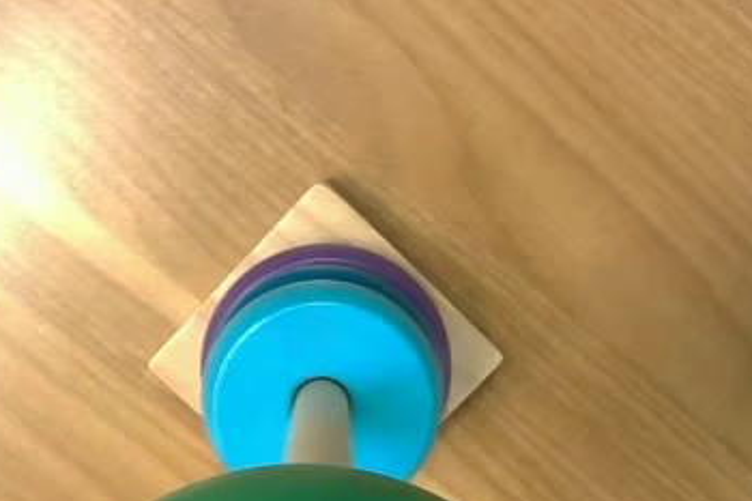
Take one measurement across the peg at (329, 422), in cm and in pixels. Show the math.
True size ≈ 1.3 cm
Opposite edges: (291, 422), (351, 422)
Apparent size = 351 - 291 = 60 px
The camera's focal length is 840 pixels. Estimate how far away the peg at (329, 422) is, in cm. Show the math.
Distance = focal length · true size / apparent size = 840 · 1.3 / 60 = 18.2 cm
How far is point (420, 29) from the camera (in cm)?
26.9
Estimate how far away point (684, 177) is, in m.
0.277
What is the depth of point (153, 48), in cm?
27.2
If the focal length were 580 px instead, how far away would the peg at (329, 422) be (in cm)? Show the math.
Distance = focal length · true size / apparent size = 580 · 1.3 / 60 = 12.6 cm
